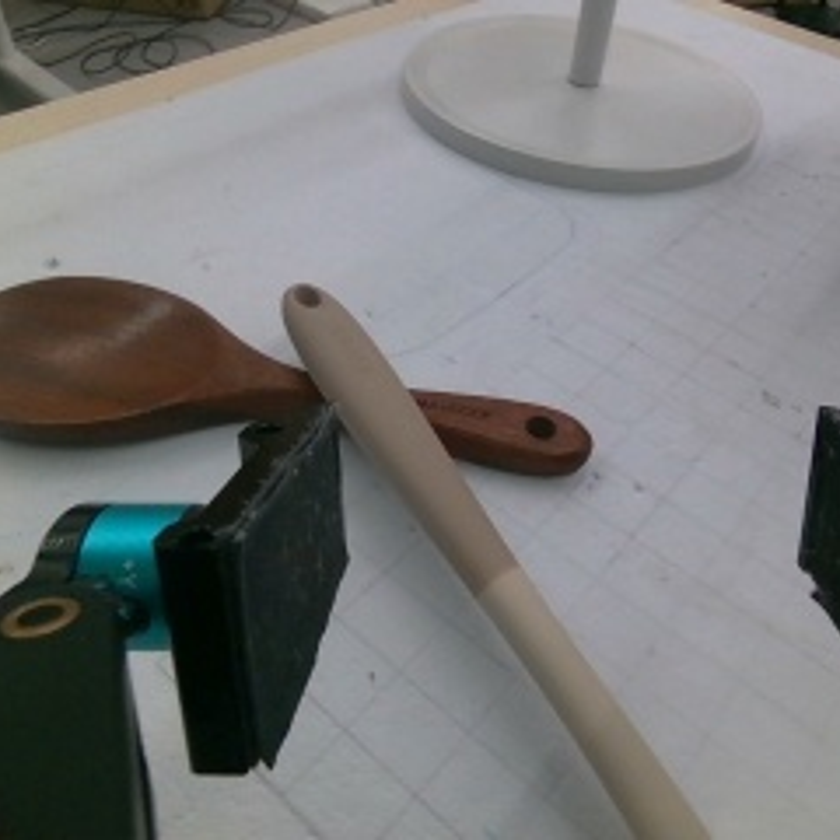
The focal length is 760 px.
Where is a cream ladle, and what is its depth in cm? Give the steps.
Pixel: (495, 579)
Endpoints: (467, 584), (514, 553)
Span in pixels = sqrt((514 - 467)**2 + (584 - 553)**2) = 56 px
Actual span ~ 1.4 cm
Distance = focal length * actual span / span in pixels = 760 * 1.4 / 56 = 19.0 cm
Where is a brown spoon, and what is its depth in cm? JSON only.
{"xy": [127, 358], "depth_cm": 25.0}
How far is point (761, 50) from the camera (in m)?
0.546
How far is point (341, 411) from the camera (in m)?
0.227
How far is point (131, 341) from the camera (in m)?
0.256
